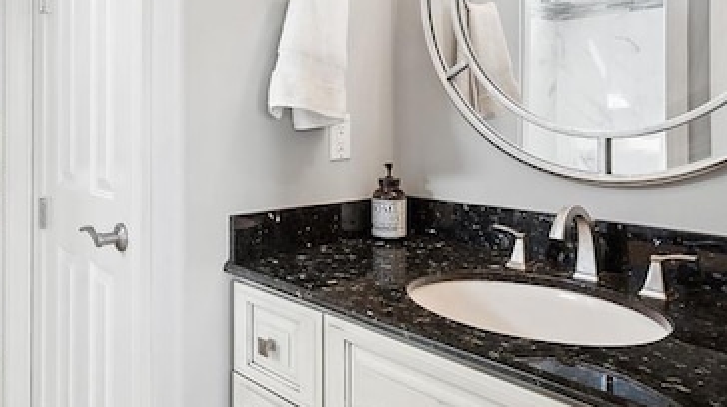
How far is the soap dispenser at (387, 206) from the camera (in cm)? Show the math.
Edges: (390, 162), (389, 241)
Real size ≈ 20.0 cm
Apparent size = √((390 - 389)² + (241 - 162)²) = 79 px
Focal length ≈ 660 px
Distance = focal length × real size / apparent size = 660 × 20.0 / 79 = 167.1 cm
